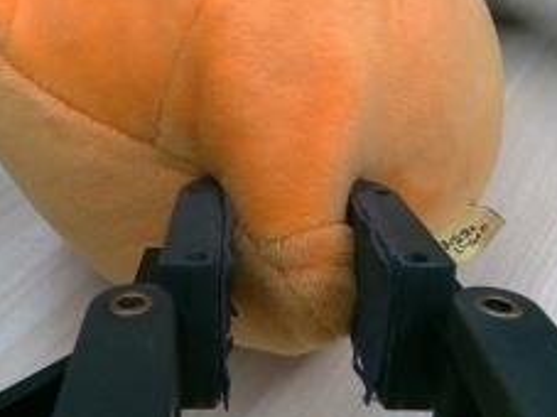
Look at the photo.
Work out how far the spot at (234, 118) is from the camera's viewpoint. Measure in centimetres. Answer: It's roughly 8.9 cm from the lens.
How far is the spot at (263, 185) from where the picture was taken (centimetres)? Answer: The spot at (263, 185) sits about 9.0 cm away.
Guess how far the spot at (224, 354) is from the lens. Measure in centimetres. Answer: It's about 7.9 cm away.
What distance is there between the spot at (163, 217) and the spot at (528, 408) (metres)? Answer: Around 0.068 m.
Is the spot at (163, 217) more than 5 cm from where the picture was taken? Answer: yes
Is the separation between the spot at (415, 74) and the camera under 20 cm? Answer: yes
